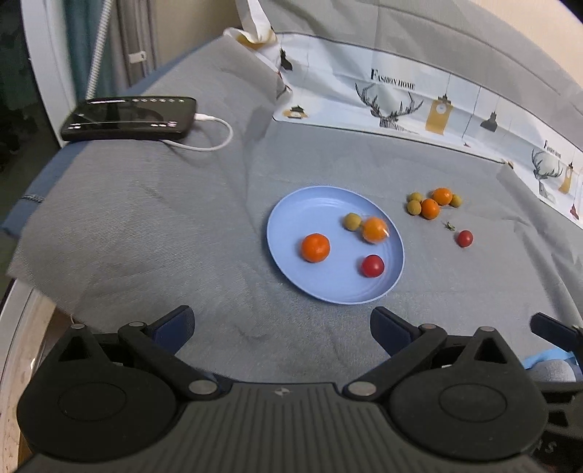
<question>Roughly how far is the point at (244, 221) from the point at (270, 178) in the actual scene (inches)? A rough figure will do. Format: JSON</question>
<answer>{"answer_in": 5}</answer>
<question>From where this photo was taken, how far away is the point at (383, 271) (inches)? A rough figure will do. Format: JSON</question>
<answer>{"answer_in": 14}</answer>
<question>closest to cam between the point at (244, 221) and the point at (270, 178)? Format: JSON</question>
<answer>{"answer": "point at (244, 221)"}</answer>
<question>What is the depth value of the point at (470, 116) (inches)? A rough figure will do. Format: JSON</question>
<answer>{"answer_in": 22}</answer>
